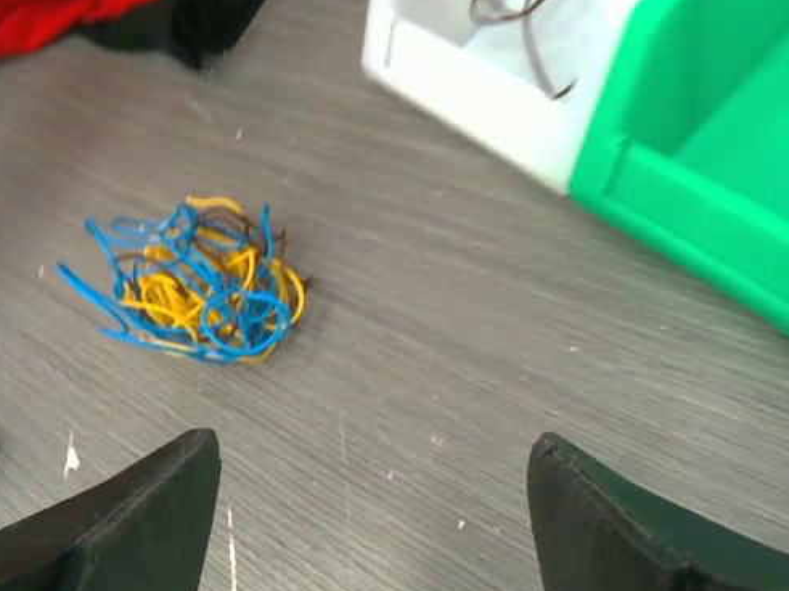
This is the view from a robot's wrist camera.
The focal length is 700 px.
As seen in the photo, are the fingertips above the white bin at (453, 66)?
No.
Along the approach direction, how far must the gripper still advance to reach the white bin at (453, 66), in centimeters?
18.7 centimeters from the fingertips.
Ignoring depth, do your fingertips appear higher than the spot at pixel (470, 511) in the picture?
Yes.
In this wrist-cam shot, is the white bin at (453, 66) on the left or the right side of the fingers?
Right, as far as I can tell.
